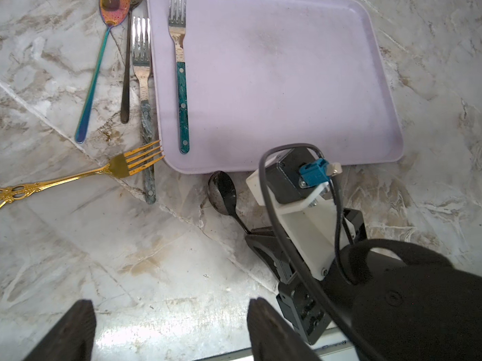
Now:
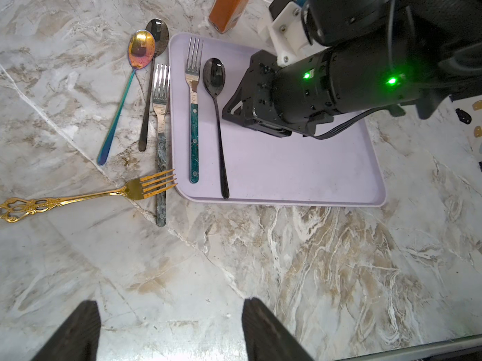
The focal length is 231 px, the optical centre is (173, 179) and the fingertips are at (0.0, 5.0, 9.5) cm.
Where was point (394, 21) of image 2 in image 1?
out of view
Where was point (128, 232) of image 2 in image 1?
[115, 213]
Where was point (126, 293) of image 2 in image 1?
[119, 276]
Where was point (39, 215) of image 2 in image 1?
[18, 202]
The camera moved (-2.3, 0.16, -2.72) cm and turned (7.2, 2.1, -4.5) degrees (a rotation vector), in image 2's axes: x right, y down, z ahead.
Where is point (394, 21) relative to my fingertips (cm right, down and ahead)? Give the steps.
Same point in image 1: out of view, so can't triangulate
Estimated depth: about 14.6 cm
Right of the camera: about 14.0 cm
Down from the camera: about -9.4 cm
From the fingertips = (right, down, depth) - fingertips = (14.0, -9.4, 14.6) - (0.0, 5.0, 9.5) = (14.0, -14.4, 5.1) cm
If I closed now, would that point be between the fingertips? no
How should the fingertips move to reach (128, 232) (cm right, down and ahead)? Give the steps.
Same point in image 1: (115, 213)
Lens distortion: small
With the camera's turn undone = (115, 213) rotated by (-7.2, -2.1, 4.5) degrees = (101, 239)
Parallax in x = 101 - 128 = -27 px
Pixels from centre = 101 - 173 = -72 px
Depth = (focal length * move right - pixels from centre * move ahead) / parallax = (231 * (-2.3) - (-72) * (-2.72)) / (-27) = (-531.3 - 195.84) / (-27) = -727.14 / (-27) = 26.9 cm
Right of the camera: about -5.3 cm
Down from the camera: about 5.8 cm
From the fingertips = (right, down, depth) - fingertips = (-5.3, 5.8, 26.9) - (0.0, 5.0, 9.5) = (-5.3, 0.8, 17.4) cm
If I closed now, would that point be between the fingertips? no
